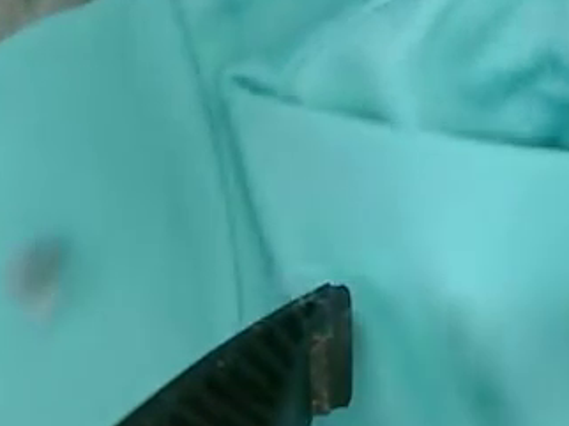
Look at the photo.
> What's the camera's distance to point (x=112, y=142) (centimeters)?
About 13.6 centimeters.
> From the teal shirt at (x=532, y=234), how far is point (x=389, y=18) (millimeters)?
About 45 millimeters.
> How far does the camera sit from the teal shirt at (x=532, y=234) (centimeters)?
About 13.5 centimeters.
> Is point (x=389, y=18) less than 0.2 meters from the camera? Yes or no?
Yes.
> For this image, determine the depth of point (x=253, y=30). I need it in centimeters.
About 13.1 centimeters.
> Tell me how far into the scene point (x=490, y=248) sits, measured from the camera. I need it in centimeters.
About 13.7 centimeters.
